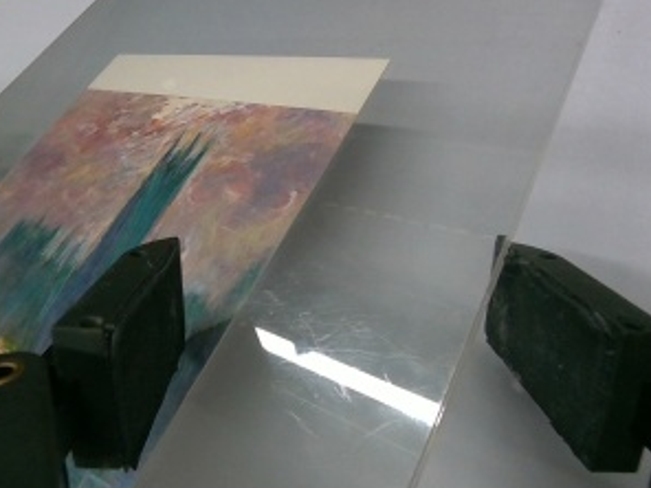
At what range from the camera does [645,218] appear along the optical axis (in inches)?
4.75

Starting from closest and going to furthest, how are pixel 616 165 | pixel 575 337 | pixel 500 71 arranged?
pixel 575 337 → pixel 616 165 → pixel 500 71

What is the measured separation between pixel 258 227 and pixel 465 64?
0.313ft

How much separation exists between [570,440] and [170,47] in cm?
23.8

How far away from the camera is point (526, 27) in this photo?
15.9 centimetres

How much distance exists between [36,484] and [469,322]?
8.6cm

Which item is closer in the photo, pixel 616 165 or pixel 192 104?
pixel 616 165

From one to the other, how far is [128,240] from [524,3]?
14.9 cm

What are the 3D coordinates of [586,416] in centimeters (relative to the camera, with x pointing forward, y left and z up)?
(7.3, -3.8, -2.5)

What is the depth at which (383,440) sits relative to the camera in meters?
0.10

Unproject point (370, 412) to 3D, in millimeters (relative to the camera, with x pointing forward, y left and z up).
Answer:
(103, -9, -36)

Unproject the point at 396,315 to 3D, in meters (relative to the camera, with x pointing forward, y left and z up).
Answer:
(0.116, -0.017, -0.017)

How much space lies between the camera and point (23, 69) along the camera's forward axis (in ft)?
0.98

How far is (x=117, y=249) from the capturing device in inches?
4.95

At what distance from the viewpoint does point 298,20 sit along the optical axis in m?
0.20

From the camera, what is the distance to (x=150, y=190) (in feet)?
0.45

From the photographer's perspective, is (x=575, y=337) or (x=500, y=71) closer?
(x=575, y=337)

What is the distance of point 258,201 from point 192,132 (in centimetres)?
4.4

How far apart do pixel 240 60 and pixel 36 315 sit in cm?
10.5

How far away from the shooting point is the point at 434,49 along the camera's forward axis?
0.556ft

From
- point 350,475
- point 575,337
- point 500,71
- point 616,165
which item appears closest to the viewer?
point 575,337

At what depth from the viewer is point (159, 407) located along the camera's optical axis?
77 millimetres
